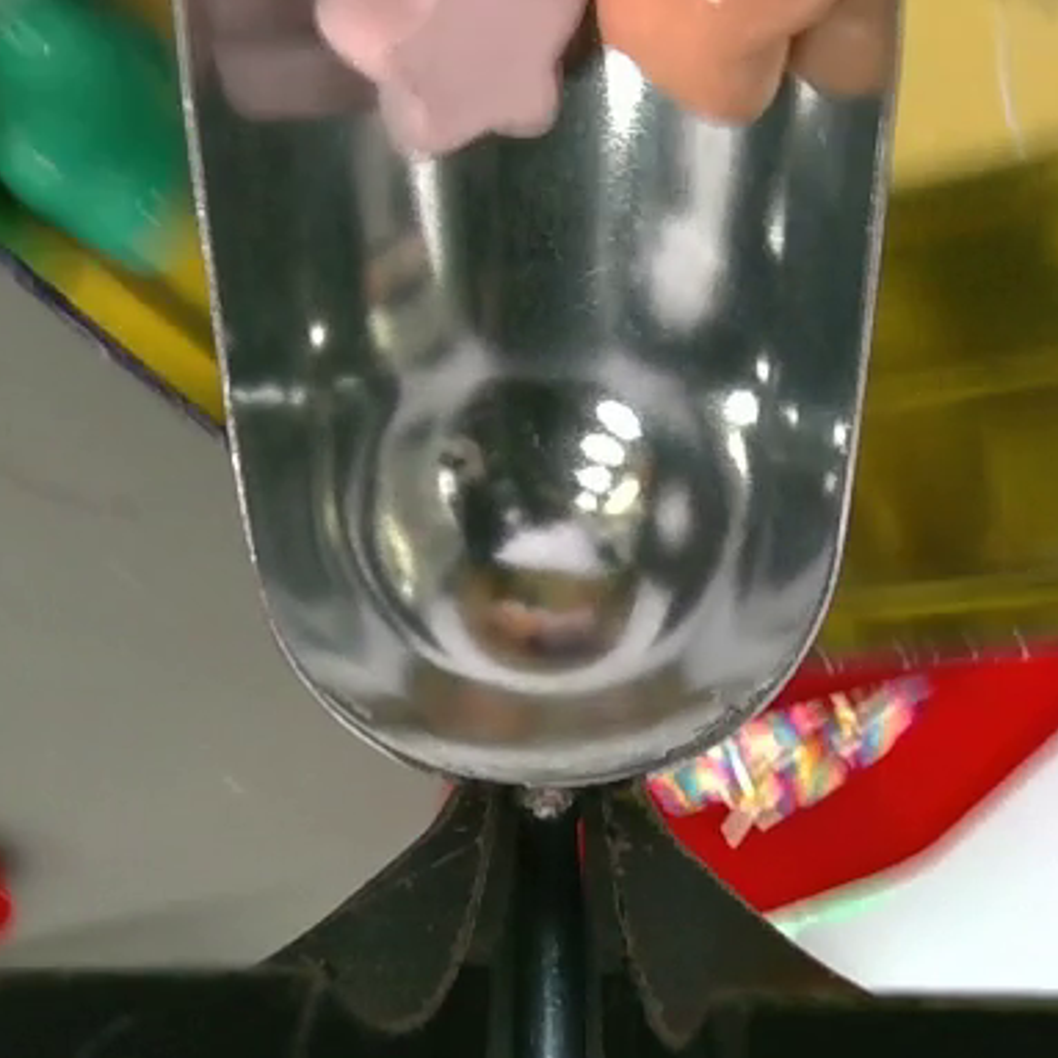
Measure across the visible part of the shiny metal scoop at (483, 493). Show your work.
Physical size ≈ 6.1 cm
Endpoints: (449, 772), (527, 141)
Size in the image = sqrt((527 - 449)^2 + (772 - 141)^2) = 636 px
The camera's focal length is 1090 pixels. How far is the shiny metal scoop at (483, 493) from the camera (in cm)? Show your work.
Depth = focal length * physical size / size in the image = 1090 * 6.1 / 636 = 10.5 cm
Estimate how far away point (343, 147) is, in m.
0.095
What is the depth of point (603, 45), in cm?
9.1
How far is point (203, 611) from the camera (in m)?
0.231
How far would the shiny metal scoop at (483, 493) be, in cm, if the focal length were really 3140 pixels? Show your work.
Depth = focal length * physical size / size in the image = 3140 * 6.1 / 636 = 30.1 cm
